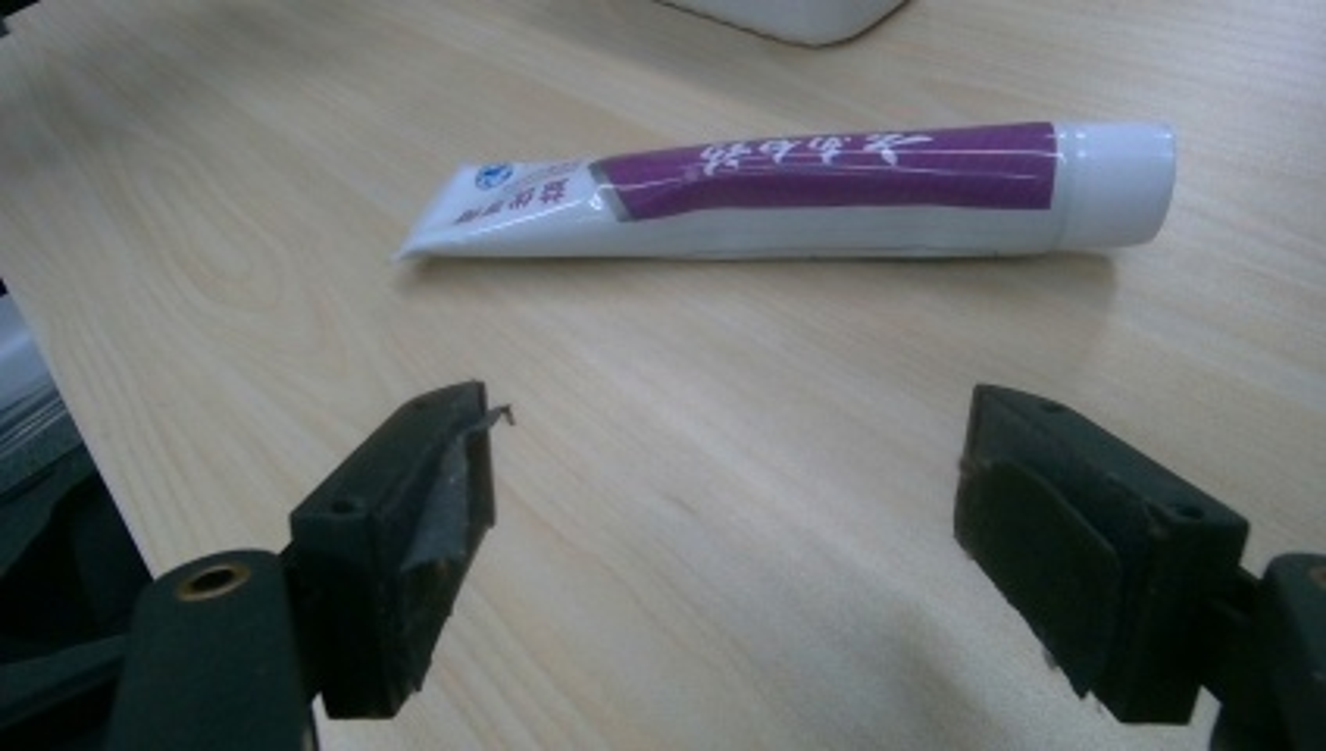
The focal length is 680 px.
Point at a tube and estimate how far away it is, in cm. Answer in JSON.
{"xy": [1021, 189], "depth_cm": 15.1}
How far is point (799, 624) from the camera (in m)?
0.134
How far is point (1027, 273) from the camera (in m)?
0.172
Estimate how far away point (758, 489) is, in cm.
15.1
